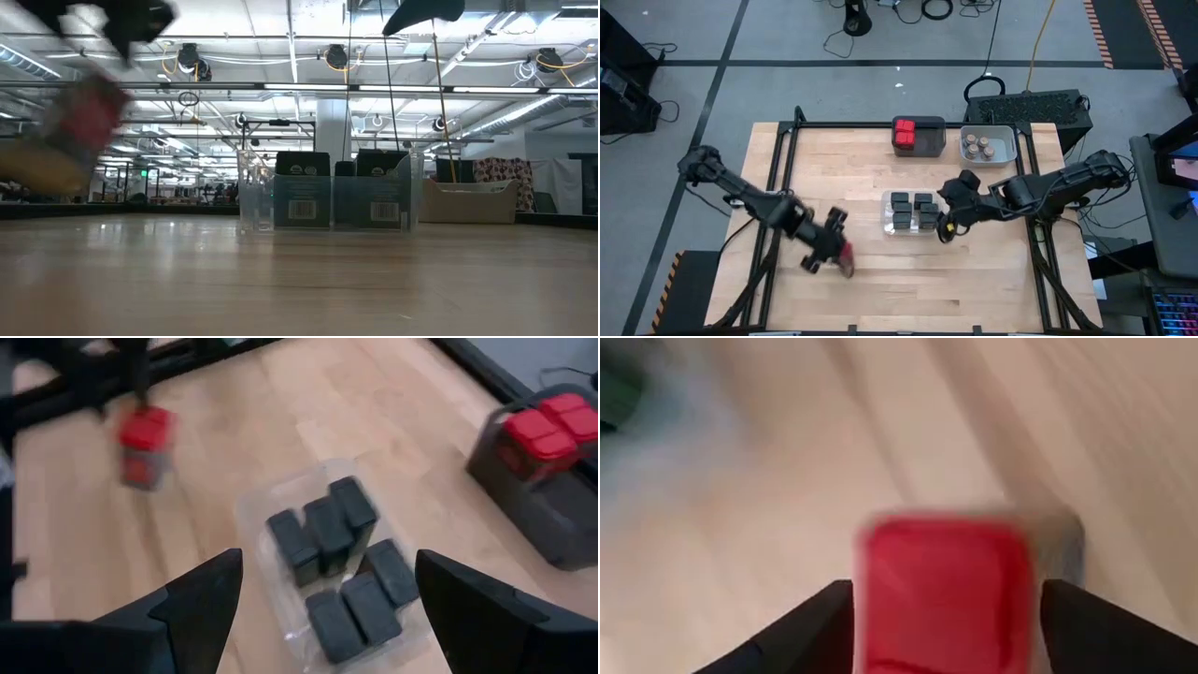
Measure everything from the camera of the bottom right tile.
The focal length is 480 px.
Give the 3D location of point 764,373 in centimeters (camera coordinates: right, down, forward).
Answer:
(-7.4, -7.3, 26.3)

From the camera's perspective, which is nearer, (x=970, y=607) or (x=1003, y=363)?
(x=970, y=607)

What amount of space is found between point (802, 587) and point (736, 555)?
0.040 metres

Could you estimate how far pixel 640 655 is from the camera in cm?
25.3

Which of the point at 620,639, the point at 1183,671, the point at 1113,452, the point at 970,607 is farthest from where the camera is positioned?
the point at 620,639

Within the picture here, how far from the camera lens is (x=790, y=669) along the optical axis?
2.53 inches

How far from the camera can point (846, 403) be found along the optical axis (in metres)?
0.255

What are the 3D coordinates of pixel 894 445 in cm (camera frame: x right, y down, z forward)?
(-0.2, -3.1, 24.9)

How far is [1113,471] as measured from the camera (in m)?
0.234

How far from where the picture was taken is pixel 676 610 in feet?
0.832

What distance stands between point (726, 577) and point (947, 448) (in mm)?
136

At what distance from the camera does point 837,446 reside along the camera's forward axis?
25.3 cm

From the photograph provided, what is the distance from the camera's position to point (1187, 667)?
64 millimetres

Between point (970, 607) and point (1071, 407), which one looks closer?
point (970, 607)

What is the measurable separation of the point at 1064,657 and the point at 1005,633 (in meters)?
0.021

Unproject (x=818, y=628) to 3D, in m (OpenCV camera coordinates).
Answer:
(-0.013, 0.020, 0.077)

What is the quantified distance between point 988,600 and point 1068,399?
163 mm

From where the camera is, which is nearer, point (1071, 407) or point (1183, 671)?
point (1183, 671)

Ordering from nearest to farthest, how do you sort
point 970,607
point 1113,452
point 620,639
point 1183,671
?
point 1183,671 → point 970,607 → point 1113,452 → point 620,639

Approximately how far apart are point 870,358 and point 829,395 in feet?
0.096

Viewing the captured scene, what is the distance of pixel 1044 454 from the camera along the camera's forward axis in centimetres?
23.9

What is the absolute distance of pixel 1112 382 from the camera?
239mm

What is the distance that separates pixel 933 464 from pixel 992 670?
0.146m
